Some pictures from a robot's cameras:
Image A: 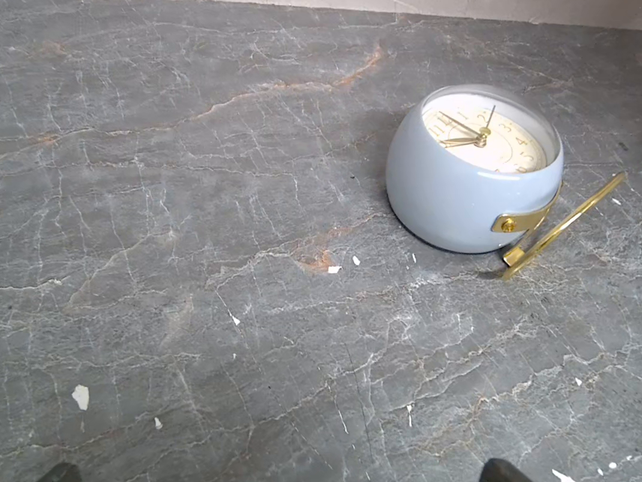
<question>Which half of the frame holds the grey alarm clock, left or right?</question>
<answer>right</answer>
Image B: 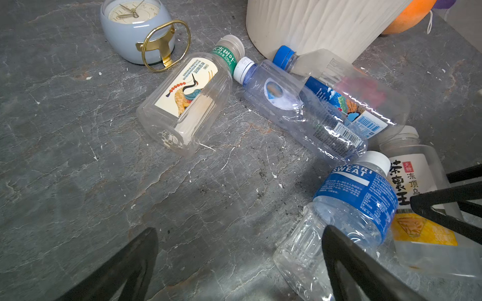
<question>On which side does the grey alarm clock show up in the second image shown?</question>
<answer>left</answer>
